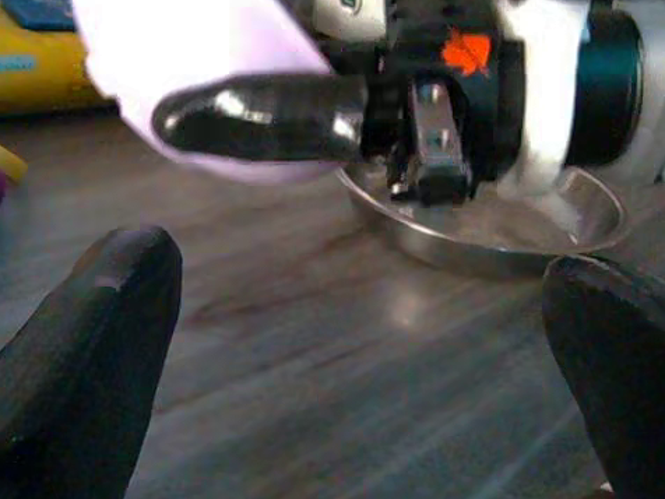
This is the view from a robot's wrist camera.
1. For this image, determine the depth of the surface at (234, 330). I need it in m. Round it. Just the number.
0.22
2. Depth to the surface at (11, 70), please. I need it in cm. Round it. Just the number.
32
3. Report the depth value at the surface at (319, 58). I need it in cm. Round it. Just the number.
16
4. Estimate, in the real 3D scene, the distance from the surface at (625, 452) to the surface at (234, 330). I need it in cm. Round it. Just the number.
16
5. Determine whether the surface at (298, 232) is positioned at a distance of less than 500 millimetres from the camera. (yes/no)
Yes.
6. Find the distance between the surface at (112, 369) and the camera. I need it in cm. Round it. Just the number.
7
